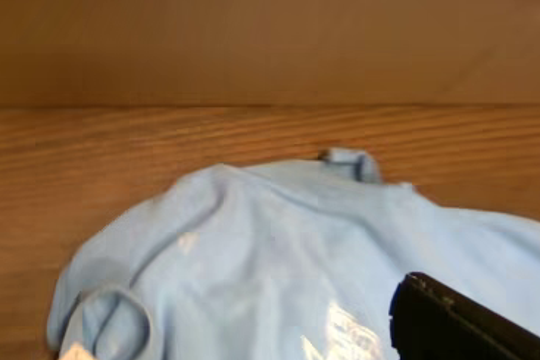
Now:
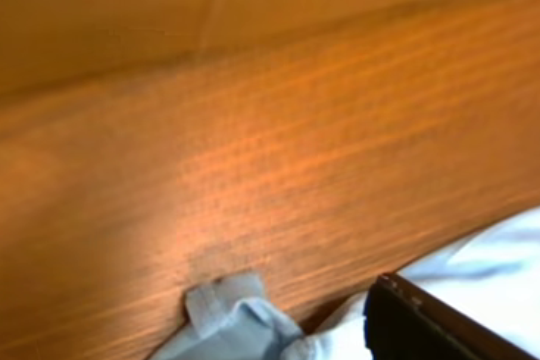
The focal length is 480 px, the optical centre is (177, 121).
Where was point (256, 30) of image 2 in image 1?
[322, 94]
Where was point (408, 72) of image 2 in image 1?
[419, 145]
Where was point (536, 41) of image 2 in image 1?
[511, 143]
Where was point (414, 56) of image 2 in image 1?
[424, 135]
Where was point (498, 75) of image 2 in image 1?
[482, 159]
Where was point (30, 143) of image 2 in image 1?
[163, 137]
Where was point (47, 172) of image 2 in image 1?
[172, 157]
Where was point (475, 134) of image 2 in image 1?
[462, 194]
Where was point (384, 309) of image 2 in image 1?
on the gripper
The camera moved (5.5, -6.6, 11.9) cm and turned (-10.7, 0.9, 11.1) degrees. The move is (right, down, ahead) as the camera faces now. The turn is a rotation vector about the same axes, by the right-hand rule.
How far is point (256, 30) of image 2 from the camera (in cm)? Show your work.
Match in image 1: (322, 94)
Lens distortion: small
Corrected for the turn = (322, 94) rotated by (10.7, -0.9, -11.1) degrees = (302, -25)
Parallax in y = -25 - 30 = -55 px
Pixels from centre = -25 - 121 = -146 px
Depth = (focal length * move down - pixels from centre * move ahead) / parallax = (480 * (-6.6) - (-146) * 11.9) / (-55) = (-3168 - (-1737.4)) / (-55) = -1430.6 / (-55) = 26.0 cm
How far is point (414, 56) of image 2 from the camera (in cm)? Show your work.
Match in image 1: (424, 135)
Lens distortion: small
Corrected for the turn = (424, 135) rotated by (10.7, -0.9, -11.1) degrees = (409, -3)
Parallax in y = -3 - 56 = -59 px
Pixels from centre = -3 - 121 = -124 px
Depth = (focal length * move down - pixels from centre * move ahead) / parallax = (480 * (-6.6) - (-124) * 11.9) / (-59) = (-3168 - (-1475.6)) / (-59) = -1692.4 / (-59) = 28.7 cm
